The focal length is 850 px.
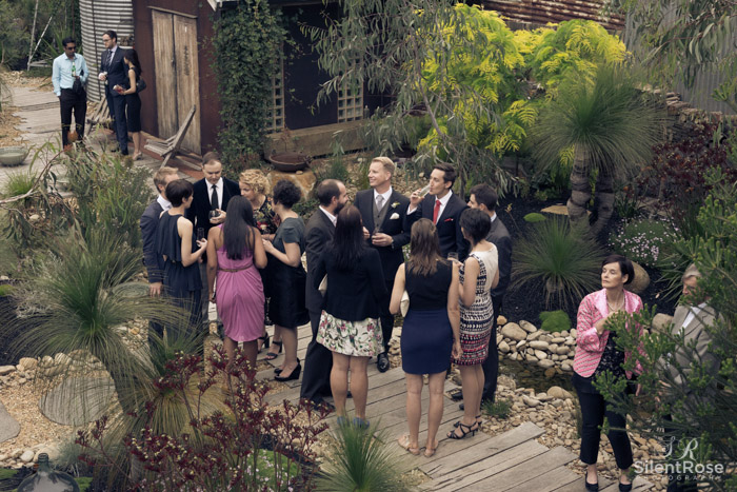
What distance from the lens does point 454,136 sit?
10188 mm

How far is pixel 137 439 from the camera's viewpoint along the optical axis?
5.36 meters

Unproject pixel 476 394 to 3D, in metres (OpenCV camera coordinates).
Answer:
(0.81, 1.12, 6.36)

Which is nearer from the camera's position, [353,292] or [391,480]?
[391,480]

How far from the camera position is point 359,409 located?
21.0 feet

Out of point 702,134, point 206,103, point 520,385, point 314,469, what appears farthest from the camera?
point 206,103

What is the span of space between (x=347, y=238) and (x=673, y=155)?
5381mm

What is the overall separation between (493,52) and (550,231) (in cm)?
235

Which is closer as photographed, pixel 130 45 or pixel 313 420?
pixel 313 420

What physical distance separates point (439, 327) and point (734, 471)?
226cm

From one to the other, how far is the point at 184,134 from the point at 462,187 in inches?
199

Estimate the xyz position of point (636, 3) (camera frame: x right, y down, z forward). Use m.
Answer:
(3.04, -2.75, 9.60)

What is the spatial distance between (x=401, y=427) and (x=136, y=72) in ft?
28.8

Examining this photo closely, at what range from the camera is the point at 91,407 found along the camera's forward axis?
610cm

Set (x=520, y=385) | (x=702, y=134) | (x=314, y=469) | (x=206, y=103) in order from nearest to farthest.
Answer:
(x=314, y=469), (x=520, y=385), (x=702, y=134), (x=206, y=103)

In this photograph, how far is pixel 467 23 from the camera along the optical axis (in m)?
10.2

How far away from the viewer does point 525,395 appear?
7.48 meters

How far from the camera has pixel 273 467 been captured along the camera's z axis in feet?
18.9

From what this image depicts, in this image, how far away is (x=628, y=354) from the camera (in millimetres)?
5418

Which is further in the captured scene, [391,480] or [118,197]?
[118,197]

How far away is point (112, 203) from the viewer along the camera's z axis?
332 inches

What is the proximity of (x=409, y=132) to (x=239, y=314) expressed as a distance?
5.51m

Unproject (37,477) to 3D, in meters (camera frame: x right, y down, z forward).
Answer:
(-1.68, 1.17, 4.29)
